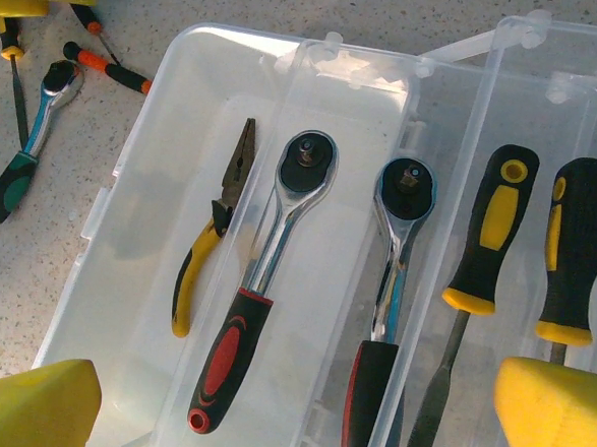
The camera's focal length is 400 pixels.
If I'm looking through this camera, how far away is the green-handled ratchet at pixel x=23, y=156? Use inches.
12.8
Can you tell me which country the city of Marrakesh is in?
Morocco
Next, the distance between the green-handled ratchet at pixel x=23, y=156 and pixel x=82, y=297. Use inches.
6.9
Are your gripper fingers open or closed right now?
Open
Judging by depth only, is pixel x=356, y=182 nearer to the viewer than pixel x=575, y=379?
No.
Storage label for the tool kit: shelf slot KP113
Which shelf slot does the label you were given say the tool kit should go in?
KP113
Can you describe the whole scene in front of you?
I'm looking down at clear plastic containers on a speckled surface, with hand tools sorted inside them. There are pliers, ratchets and tools with black and yellow handles. A few more tools lie loose on the surface at the upper left.
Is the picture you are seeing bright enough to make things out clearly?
Yes, it's well lit
